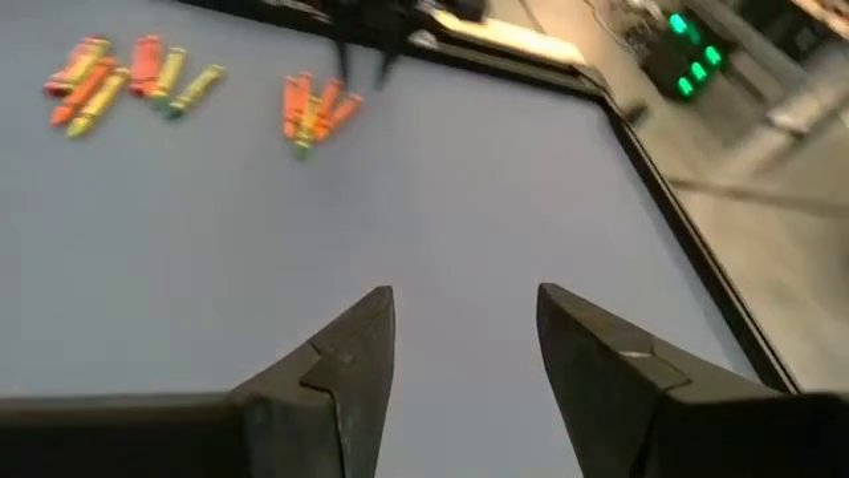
1. Distance and direction, both horizontal and vertical, from the gripper's aim to the orange crayon seen at (x=74, y=100)?
Options: 29 centimetres to the right, 4 centimetres up | 29 centimetres to the left, 4 centimetres up | 29 centimetres to the right, 4 centimetres down | 29 centimetres to the left, 4 centimetres down
29 centimetres to the left, 4 centimetres up
2. how far is the orange crayon seen at (x=74, y=100) in front of gripper along the direction its pointing
Options: 55 centimetres | 26 centimetres
26 centimetres
